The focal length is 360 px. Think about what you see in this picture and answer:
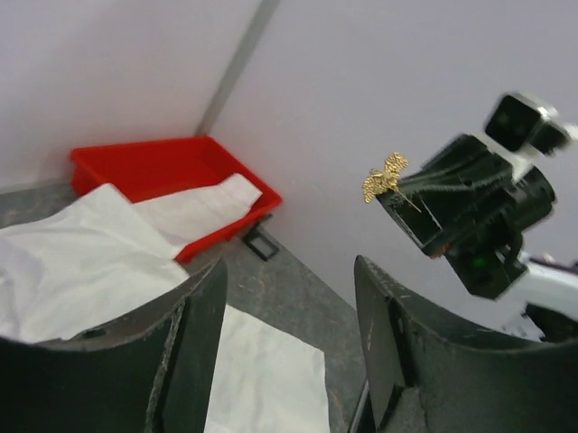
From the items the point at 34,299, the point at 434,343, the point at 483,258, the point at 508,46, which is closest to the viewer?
the point at 434,343

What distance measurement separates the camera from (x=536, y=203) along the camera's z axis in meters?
0.35

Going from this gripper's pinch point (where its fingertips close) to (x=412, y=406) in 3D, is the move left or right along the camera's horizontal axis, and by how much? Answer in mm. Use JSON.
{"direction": "right", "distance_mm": 27}

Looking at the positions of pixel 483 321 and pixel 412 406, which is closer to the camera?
pixel 412 406

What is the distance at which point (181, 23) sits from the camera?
685 mm

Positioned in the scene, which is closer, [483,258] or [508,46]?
[483,258]

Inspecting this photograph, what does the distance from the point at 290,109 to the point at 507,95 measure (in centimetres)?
65.9

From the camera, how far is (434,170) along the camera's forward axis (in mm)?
294

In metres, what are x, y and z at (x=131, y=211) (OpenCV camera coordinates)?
(-0.282, -0.011, 0.611)

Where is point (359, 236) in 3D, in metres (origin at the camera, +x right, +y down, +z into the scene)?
(0.171, 0.050, 0.921)

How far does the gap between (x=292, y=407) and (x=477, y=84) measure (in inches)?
28.50

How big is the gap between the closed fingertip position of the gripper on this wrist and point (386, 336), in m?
0.06

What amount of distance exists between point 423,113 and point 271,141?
387 mm

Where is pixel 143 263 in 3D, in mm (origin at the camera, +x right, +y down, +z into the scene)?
(-256, 78, 597)

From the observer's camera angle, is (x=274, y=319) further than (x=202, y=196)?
No

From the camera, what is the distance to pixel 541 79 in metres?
0.69

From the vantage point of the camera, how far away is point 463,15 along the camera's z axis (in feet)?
2.32

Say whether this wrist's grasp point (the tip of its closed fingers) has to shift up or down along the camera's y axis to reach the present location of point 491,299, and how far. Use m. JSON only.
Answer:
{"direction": "down", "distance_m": 0.076}

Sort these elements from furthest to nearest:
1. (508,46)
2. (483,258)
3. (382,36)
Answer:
(382,36) → (508,46) → (483,258)

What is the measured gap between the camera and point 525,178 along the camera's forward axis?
0.34 m

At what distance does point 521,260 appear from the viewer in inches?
16.60

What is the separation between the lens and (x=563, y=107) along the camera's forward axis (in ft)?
2.25

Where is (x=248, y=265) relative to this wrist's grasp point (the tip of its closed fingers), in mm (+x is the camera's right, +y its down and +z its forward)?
(-102, 91, 659)

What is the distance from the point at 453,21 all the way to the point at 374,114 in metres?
0.24

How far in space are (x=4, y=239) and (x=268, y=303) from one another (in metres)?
0.47

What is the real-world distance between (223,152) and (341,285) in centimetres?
49.3

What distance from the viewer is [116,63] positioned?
62.9 cm
